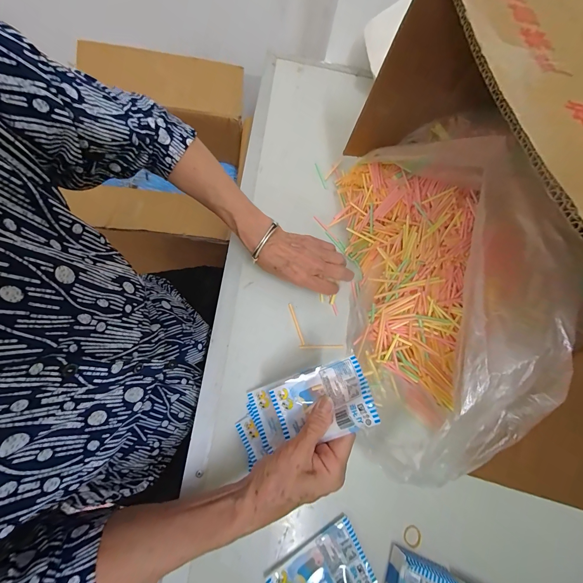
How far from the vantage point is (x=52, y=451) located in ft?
0.727

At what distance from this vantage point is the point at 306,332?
396 mm

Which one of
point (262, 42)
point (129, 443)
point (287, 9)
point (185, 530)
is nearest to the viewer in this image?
point (185, 530)

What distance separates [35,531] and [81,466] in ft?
0.296

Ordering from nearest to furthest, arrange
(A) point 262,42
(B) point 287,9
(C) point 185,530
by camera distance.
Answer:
1. (C) point 185,530
2. (B) point 287,9
3. (A) point 262,42

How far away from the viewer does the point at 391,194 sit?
0.469 m

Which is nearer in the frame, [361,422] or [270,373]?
[361,422]

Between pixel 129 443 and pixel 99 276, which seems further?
pixel 129 443

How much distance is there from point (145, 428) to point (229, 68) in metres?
0.809

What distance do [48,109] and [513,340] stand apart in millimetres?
402

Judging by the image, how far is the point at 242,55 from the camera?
90.0cm

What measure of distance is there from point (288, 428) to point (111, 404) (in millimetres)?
178

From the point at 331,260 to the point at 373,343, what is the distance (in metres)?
0.130

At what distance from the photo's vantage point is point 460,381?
216 millimetres

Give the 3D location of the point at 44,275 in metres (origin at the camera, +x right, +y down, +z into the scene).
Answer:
(-0.188, -0.012, 0.209)

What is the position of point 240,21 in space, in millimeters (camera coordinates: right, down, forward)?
(-154, -818, 830)

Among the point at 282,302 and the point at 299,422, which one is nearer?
the point at 299,422

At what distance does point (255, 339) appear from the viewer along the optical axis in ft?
1.259

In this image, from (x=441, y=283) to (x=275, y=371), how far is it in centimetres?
27.9

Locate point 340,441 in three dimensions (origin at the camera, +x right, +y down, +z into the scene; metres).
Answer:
(0.046, 0.140, 0.257)

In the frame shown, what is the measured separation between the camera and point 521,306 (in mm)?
226

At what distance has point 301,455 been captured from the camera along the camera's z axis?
241 mm

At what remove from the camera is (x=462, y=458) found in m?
0.249
